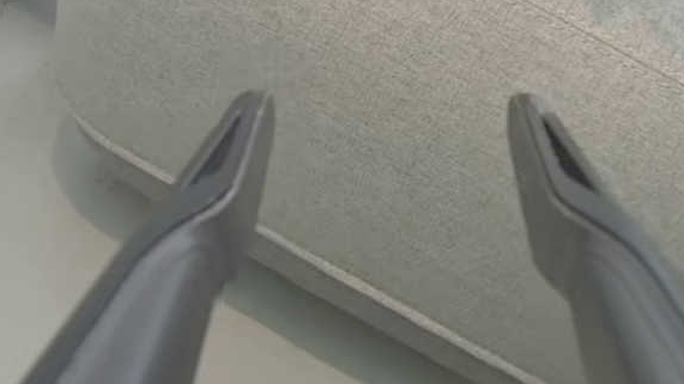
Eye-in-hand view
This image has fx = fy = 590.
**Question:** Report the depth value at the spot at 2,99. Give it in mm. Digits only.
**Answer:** 527

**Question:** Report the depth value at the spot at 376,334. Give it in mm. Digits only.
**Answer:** 505

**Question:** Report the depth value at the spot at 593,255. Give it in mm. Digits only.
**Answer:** 73

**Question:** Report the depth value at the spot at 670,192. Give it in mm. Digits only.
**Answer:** 281

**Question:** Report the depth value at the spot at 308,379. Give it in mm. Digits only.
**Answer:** 466

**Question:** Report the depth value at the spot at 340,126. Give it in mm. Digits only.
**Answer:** 311

